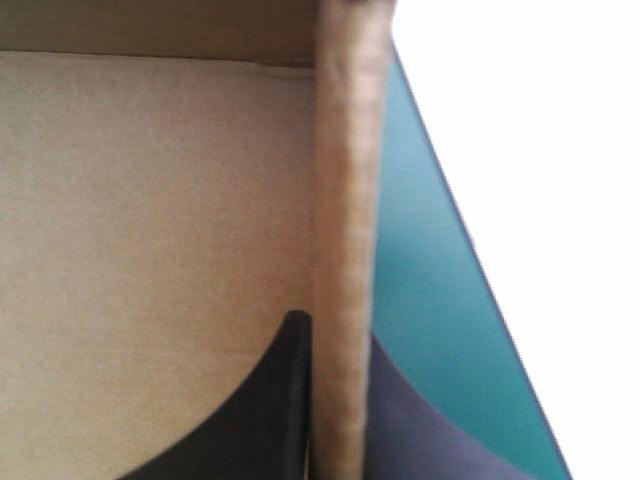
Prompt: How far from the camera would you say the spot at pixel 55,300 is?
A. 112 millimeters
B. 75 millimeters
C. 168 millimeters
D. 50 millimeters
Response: C.

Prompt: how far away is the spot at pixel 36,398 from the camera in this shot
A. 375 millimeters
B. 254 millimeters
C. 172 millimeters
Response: C.

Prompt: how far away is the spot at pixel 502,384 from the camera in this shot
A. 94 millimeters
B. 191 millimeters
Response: B.

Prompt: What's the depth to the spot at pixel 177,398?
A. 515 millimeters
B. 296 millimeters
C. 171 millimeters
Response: C.

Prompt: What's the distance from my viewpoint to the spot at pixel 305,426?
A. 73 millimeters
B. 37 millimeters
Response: A.

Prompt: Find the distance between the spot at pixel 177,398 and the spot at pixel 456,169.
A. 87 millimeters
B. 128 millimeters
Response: B.

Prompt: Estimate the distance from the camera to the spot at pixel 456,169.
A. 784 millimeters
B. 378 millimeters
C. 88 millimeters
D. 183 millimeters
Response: D.

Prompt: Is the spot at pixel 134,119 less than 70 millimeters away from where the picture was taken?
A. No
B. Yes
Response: A.

